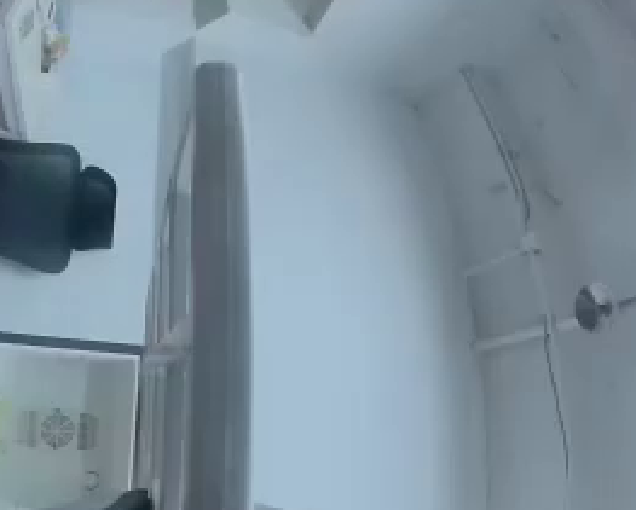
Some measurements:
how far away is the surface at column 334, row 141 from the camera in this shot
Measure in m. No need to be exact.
I'd estimate 1.96 m.
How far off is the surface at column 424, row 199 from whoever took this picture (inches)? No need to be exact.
The camera is 86 in from the surface at column 424, row 199.
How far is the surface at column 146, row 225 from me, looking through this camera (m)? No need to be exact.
Somewhere near 1.26 m.
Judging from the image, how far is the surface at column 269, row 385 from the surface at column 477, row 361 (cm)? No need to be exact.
The distance is about 123 cm.
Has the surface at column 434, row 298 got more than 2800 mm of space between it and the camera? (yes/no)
No
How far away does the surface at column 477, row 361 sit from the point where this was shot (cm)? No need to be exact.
193 cm.
